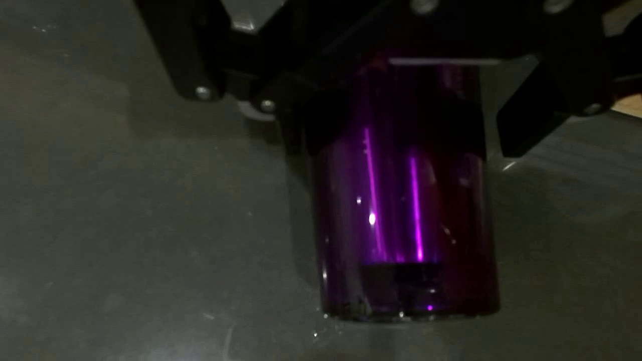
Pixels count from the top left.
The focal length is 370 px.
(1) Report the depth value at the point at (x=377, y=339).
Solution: It's about 161 mm away.
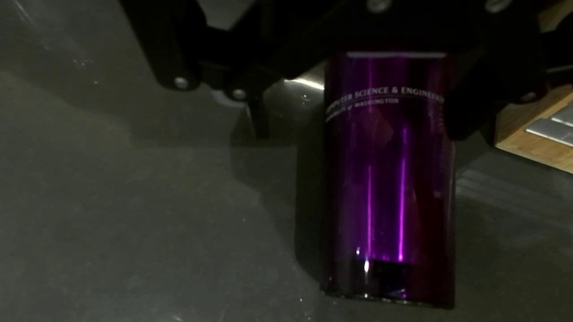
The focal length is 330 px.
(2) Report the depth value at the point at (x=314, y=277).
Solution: It's about 164 mm away.
